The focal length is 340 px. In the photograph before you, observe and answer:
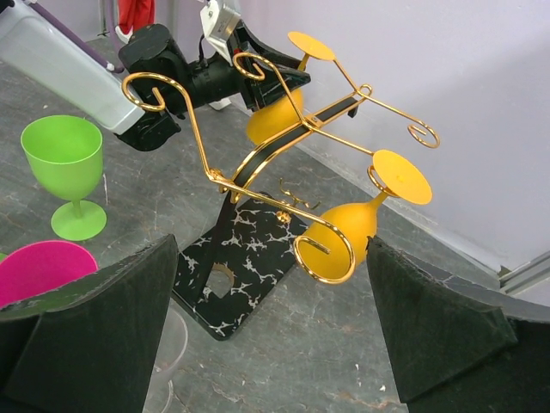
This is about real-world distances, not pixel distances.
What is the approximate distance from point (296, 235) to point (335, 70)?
1.099ft

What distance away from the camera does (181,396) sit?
1.344 feet

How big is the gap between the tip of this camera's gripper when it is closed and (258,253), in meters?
0.409

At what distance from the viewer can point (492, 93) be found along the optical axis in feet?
1.843

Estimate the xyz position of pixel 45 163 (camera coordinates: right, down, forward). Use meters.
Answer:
(-0.249, -0.049, 0.362)

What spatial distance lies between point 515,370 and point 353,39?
2.155 ft

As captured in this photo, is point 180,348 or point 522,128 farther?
point 522,128

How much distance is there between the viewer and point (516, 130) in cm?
57.9

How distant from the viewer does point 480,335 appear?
68mm

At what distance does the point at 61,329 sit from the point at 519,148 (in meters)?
0.724

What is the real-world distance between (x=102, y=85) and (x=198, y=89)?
11.7cm

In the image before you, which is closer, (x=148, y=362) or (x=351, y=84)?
(x=148, y=362)

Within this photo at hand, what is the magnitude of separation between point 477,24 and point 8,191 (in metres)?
0.767

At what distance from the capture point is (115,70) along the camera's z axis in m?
0.399

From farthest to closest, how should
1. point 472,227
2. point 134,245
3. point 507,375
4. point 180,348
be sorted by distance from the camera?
point 472,227
point 134,245
point 180,348
point 507,375

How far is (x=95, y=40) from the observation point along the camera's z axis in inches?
31.93

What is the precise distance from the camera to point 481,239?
2.430 ft

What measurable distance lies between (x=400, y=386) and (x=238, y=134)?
2.286 feet

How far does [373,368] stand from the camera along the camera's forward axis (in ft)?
1.678

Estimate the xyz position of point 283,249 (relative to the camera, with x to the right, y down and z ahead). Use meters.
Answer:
(0.014, 0.071, 0.575)

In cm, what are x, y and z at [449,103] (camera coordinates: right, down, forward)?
(31.5, -18.8, 60.1)

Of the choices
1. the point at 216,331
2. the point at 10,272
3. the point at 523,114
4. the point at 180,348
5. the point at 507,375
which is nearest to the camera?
the point at 507,375

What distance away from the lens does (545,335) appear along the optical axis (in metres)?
0.052

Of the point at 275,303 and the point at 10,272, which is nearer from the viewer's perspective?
the point at 10,272

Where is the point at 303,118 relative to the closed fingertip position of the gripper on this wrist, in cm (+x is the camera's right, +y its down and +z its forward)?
(3.3, -11.3, 21.2)

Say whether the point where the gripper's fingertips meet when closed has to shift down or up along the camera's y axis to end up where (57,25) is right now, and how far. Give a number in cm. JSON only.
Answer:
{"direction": "up", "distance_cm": 19.6}

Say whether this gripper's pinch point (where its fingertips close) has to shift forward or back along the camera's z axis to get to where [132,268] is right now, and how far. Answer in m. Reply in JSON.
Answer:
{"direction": "back", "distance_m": 0.046}
